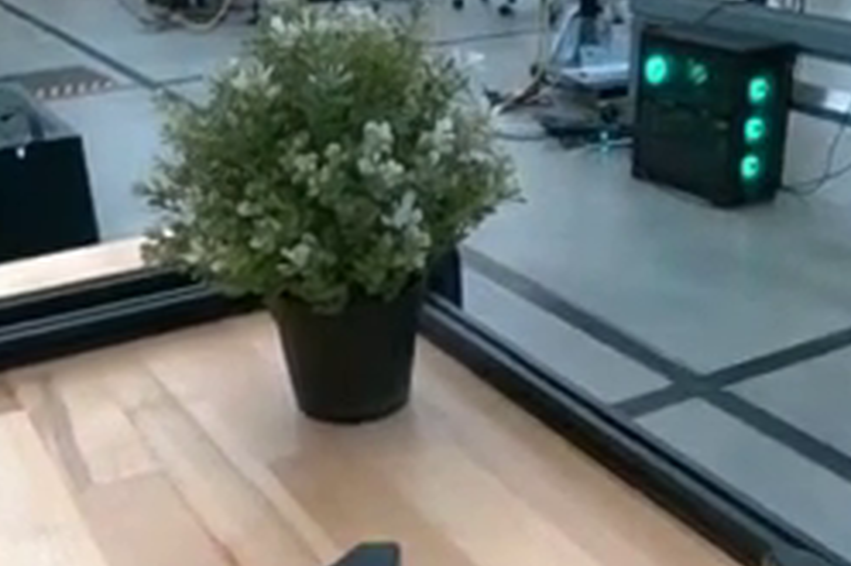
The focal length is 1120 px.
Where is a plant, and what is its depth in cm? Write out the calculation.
Location: (327, 173)
Endpoints: (208, 279), (432, 56)
Size in the image = sqrt((432 - 208)^2 + (279 - 56)^2) = 316 px
True size ≈ 15.9 cm
Depth = focal length * true size / size in the image = 1120 * 15.9 / 316 = 56.4 cm
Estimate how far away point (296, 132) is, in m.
0.531
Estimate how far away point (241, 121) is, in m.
0.533
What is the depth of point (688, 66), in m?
3.475
